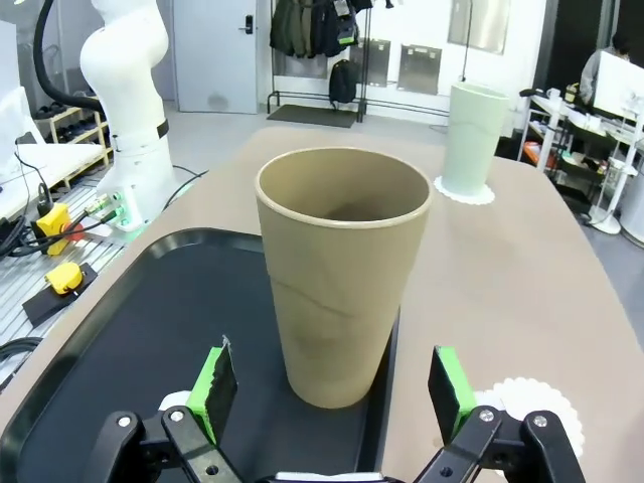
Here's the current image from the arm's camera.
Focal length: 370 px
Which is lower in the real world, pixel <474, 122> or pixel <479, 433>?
pixel <474, 122>
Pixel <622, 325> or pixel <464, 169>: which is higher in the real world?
pixel <464, 169>
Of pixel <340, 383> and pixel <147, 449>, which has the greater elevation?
pixel <147, 449>
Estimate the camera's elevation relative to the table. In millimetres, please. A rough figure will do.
approximately 233 millimeters
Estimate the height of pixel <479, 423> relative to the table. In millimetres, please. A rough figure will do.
approximately 146 millimeters
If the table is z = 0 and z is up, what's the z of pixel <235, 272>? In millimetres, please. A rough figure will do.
approximately 0 millimeters
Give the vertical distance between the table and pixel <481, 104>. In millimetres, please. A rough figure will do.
approximately 143 millimeters
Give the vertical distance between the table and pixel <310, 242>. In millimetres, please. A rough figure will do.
approximately 149 millimeters
